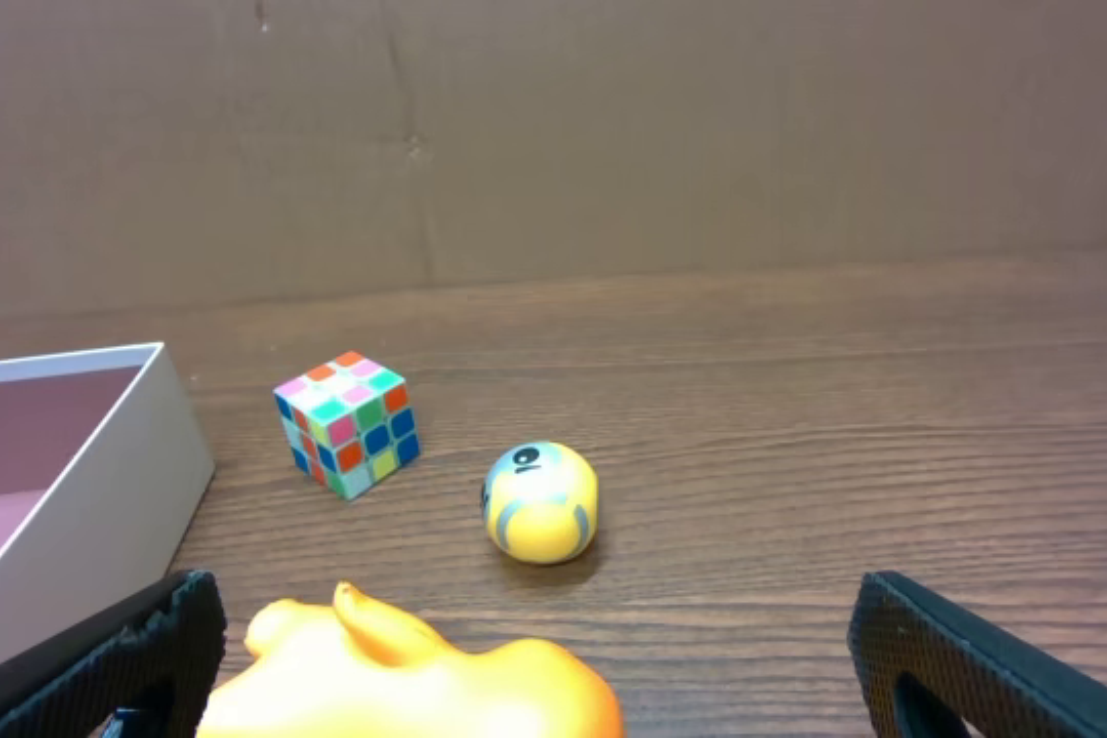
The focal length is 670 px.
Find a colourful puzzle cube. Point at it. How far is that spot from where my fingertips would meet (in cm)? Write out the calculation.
Where the fingertips would meet: at (525, 610), depth ~ 9.5 cm
Colourful puzzle cube: at (343, 402), depth ~ 36.7 cm
Ahead = object depth - fingertip depth = 36.7 - 9.5 = 27.2 cm
Right of the fingertips ~ -10.1 cm
Down from the fingertips ~ -1.5 cm
Distance = sqrt(ahead**2 + right**2 + down**2) = sqrt(27.2**2 + (-10.1)**2 + (-1.5)**2) = 29.1 cm
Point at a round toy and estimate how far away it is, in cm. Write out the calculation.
Location: (540, 488)
Opposite edges: (540, 441), (540, 562)
Apparent size = 562 - 441 = 121 px
True size ~ 5.6 cm
Distance = focal length * true size / apparent size = 670 * 5.6 / 121 = 31.0 cm
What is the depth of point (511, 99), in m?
0.546
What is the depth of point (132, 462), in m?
0.321
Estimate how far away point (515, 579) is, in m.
0.323
